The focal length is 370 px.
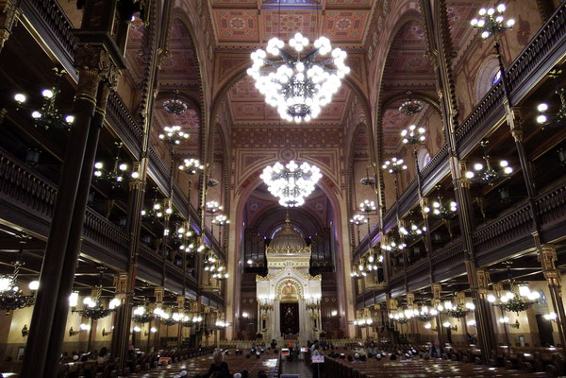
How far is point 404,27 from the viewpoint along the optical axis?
718 inches

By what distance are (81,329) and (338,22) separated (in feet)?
73.4

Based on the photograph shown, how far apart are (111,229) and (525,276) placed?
16.2 m

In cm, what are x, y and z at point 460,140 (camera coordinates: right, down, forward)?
(622, -170, 1288)

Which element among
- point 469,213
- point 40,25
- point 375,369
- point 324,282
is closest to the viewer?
point 40,25

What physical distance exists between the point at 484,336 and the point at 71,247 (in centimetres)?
1110

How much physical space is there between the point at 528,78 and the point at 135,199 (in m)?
11.8

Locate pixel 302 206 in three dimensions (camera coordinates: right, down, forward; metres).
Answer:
(2.11, 1.91, 40.19)

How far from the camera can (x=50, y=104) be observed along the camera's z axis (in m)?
7.90

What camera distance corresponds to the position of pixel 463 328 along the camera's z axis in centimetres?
2347

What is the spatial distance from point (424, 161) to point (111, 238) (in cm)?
2075

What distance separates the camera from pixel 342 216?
2930cm

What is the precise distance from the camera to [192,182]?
28.8 meters

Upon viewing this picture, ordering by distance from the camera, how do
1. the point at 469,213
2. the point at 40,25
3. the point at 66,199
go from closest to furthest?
the point at 66,199 < the point at 40,25 < the point at 469,213

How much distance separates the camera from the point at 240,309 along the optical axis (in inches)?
1308

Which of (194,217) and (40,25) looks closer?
(40,25)

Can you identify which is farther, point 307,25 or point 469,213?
point 307,25

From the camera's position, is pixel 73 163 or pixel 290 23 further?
pixel 290 23

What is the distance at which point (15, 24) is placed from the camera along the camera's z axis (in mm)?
6059

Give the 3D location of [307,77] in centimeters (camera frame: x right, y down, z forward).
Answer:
(84, -372, 1236)

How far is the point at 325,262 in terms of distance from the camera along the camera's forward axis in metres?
37.6

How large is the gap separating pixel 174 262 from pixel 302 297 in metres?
13.7

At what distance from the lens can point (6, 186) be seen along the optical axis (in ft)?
20.4
